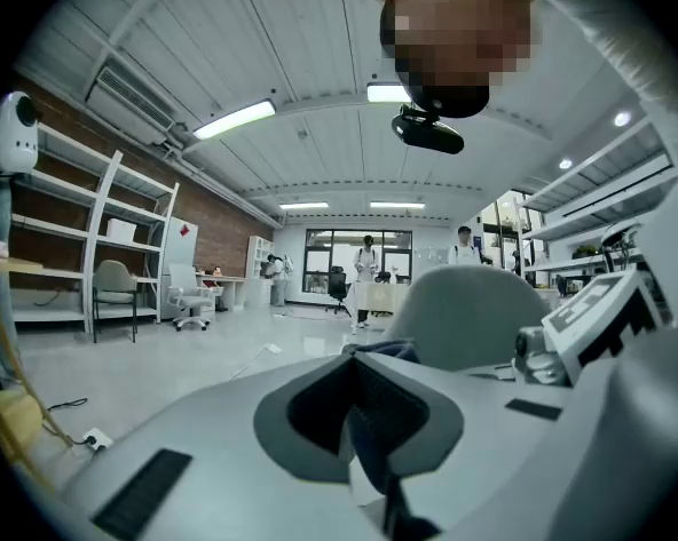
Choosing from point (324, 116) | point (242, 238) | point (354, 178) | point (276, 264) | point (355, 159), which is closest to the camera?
point (324, 116)

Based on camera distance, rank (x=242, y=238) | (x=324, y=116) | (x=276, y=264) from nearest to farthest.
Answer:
1. (x=324, y=116)
2. (x=242, y=238)
3. (x=276, y=264)

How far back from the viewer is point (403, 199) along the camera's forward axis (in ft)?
12.935

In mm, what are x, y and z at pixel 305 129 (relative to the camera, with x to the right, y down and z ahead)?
(-518, -2053, 2084)

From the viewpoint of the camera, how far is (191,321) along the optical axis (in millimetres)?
2085

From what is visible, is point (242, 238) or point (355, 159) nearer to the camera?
point (355, 159)

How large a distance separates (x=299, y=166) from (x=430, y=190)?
8.888 feet

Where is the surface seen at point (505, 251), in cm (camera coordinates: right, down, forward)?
(581.6, -66.4, 452.5)

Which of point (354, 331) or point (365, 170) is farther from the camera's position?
point (365, 170)

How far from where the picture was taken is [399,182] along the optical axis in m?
3.254

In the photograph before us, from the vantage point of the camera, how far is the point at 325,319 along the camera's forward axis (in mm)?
3479

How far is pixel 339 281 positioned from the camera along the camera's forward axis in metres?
4.724

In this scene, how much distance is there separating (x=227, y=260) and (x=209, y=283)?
4.050 ft

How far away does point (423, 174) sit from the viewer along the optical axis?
2845 mm

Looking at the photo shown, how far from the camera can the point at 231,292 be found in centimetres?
345.7

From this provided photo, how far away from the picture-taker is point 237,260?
4243 mm

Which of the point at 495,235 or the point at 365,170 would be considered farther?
the point at 495,235

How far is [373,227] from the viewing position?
519.5cm

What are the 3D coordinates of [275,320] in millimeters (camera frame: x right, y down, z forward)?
(-1182, 936, 3063)

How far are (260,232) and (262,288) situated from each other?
6.028 ft

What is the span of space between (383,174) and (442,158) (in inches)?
45.45

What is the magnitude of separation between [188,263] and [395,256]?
5.006 m

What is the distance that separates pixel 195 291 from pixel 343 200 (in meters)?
3.775
